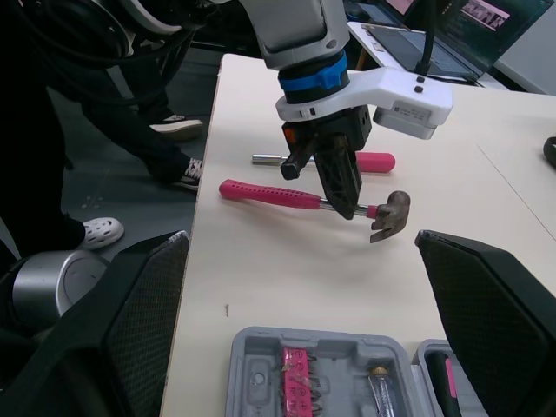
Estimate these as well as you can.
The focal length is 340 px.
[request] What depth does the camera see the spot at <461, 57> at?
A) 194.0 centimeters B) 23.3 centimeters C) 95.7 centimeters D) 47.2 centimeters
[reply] C)
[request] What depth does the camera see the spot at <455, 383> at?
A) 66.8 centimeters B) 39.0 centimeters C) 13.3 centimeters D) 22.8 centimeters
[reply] D)
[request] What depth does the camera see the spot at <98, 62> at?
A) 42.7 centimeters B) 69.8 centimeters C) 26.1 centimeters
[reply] C)
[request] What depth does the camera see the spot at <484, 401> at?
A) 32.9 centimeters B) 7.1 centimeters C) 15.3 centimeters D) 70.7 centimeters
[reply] B)
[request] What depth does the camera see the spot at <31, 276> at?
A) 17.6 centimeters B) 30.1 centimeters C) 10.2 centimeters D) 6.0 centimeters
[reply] B)
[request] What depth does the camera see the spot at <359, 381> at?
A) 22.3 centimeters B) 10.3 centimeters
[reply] A)
